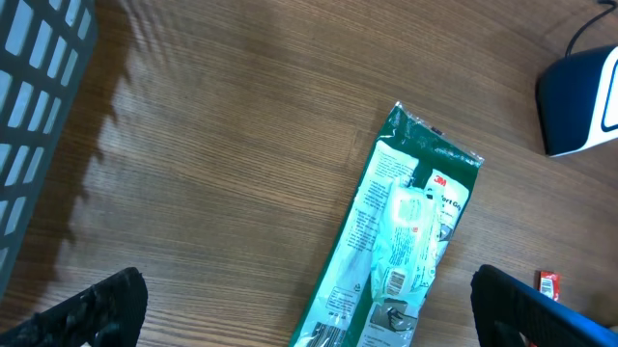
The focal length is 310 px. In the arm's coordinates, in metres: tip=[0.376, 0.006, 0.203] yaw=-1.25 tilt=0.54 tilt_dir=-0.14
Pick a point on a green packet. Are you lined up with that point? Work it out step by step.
Green packet: pixel (349, 319)
Where the gripper would land: (251, 213)
Error right in the picture ≈ 0.097 m
Error up in the picture ≈ -0.108 m
Picture right, in the arm's axes = (cos(yaw), sin(yaw)) = (cos(-1.25), sin(-1.25)) = (0.315, -0.949)
Picture up, in the arm's axes = (-sin(yaw), cos(yaw)) = (0.949, 0.315)
Move = error right · picture right + error up · picture up = 0.097 · (0.315, -0.949) + (-0.108) · (0.949, 0.315) = (-0.072, -0.126) m
New position = tip + move = (0.376, 0.006) + (-0.072, -0.126) = (0.304, -0.120) m
Length of the move = √((-0.072)² + (-0.126)²) = 0.145 m
Lined up (within 0.02 m)? 0.145 ≥ 0.02, so no
